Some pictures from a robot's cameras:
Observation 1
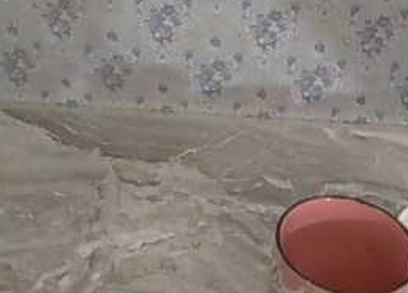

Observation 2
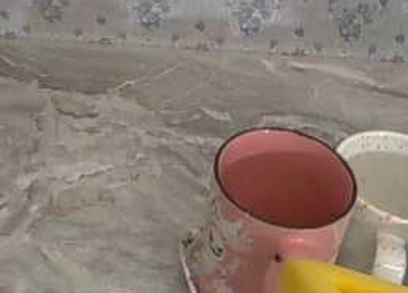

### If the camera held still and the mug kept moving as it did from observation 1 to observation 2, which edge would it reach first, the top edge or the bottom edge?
the top edge

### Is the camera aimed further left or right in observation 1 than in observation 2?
left

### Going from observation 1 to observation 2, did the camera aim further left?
no

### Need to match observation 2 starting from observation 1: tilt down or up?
down

